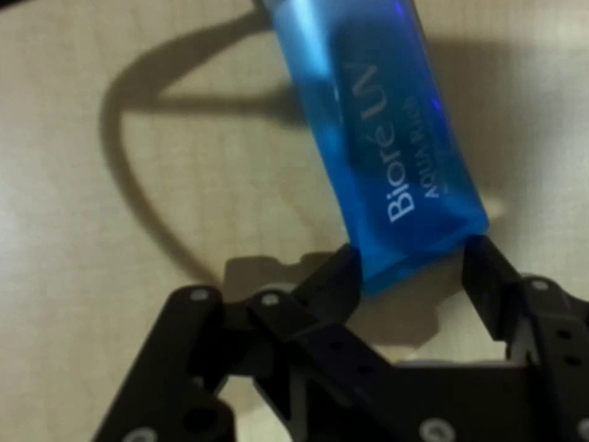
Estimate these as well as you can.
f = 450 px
deeper of the surface at (364, 40) and the surface at (489, 116) = surface at (489, 116)
range to the blue tube seen at (393, 141) (inches) = 5.4
closer one (the surface at (418, 258), the surface at (431, 299)) = surface at (418, 258)
distance from camera to the surface at (410, 118) (inches) = 5.3
the surface at (274, 229) distance from viewpoint (inches) = 6.1
camera depth of the surface at (60, 384) (inches) = 5.8
straight-line distance the surface at (364, 40) to the blue tube seen at (393, 141) (inches) = 1.2
